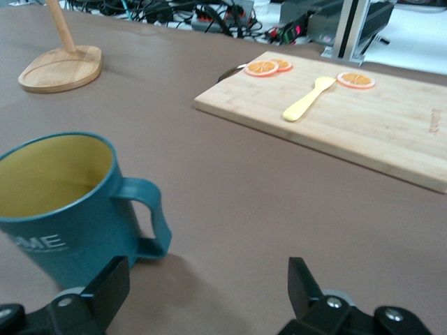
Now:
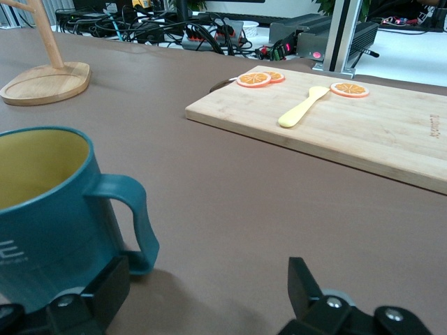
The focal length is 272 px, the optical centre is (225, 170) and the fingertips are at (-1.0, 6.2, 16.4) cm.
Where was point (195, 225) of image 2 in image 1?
[203, 214]
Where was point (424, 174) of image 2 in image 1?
[416, 172]
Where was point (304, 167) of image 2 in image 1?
[305, 161]
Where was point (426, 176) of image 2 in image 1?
[418, 174]
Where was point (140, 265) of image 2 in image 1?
[155, 251]
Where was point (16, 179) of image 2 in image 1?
[49, 177]
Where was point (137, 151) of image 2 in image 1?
[150, 142]
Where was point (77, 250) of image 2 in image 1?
[105, 241]
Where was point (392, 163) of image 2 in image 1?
[387, 160]
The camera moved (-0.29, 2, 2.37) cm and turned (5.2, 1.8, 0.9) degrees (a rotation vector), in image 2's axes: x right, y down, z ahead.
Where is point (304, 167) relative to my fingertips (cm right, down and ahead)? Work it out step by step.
Match in image 1: (305, 161)
Lens distortion: small
With the camera's turn undone = (305, 161) rotated by (-5.2, -1.8, -0.9) degrees = (296, 184)
Shift in y = 184 - 167 = 17 px
Pixels from centre = 184 - 170 = 14 px
Depth = (focal length × move down - pixels from centre × move ahead) / shift = (272 × 2 - 14 × 2.37) / 17 = (544 - 33.18) / 17 = 510.82 / 17 = 30.0 cm
Right of the camera = (x - centre x) × depth / focal length = (304 - 225) × 30.0 / 272 = 8.7 cm
Down from the camera = (y - centre y) × depth / focal length = (167 - 170) × 30.0 / 272 = -0.3 cm
Offset = (right, down, depth) - fingertips = (8.7, -0.3, 30.0) - (-1.0, 6.2, 16.4) = (9.7, -6.5, 13.6) cm
Would closing now pinch that exact spot? no
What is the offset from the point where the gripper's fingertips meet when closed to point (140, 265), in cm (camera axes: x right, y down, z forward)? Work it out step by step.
Match in image 1: (155, 251)
Lens distortion: small
With the camera's turn undone = (155, 251) rotated by (-5.2, -1.8, -0.9) degrees = (145, 281)
Shift in y = 281 - 265 = 16 px
Pixels from centre = 281 - 170 = 111 px
Depth = (focal length × move down - pixels from centre × move ahead) / shift = (272 × 2 - 111 × 2.37) / 16 = (544 - 263.07) / 16 = 280.93 / 16 = 17.6 cm
Right of the camera = (x - centre x) × depth / focal length = (140 - 225) × 17.6 / 272 = -5.5 cm
Down from the camera = (y - centre y) × depth / focal length = (265 - 170) × 17.6 / 272 = 6.1 cm
Offset = (right, down, depth) - fingertips = (-5.5, 6.1, 17.6) - (-1.0, 6.2, 16.4) = (-4.5, -0.1, 1.2) cm
Would closing now pinch that exact spot? maybe
